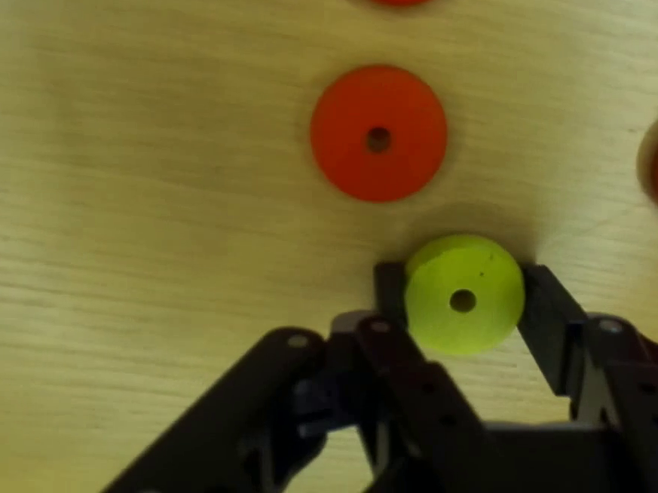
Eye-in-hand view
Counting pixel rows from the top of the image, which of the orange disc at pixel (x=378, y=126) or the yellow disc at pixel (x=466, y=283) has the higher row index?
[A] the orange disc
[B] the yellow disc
B

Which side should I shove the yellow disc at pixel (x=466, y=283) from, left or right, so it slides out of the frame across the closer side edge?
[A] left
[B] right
A

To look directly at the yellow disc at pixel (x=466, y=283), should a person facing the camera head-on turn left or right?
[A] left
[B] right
A

